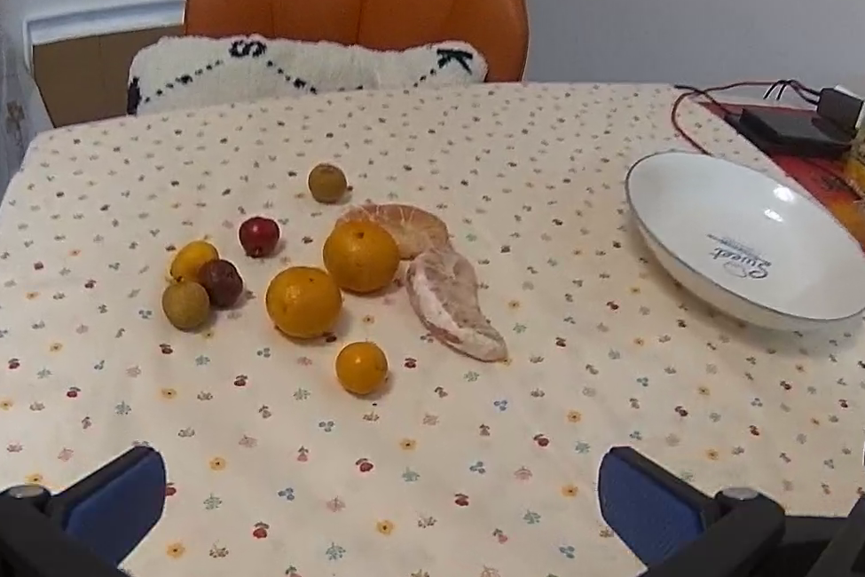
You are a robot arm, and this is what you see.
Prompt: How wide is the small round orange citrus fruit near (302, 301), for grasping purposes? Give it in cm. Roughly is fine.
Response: 4 cm

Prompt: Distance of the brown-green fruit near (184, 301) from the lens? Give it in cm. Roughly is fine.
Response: 34 cm

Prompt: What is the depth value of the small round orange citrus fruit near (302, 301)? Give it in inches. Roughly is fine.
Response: 13 in

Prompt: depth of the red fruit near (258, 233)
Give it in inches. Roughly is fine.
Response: 15 in

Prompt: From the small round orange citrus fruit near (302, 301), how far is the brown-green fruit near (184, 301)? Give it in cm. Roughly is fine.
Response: 6 cm

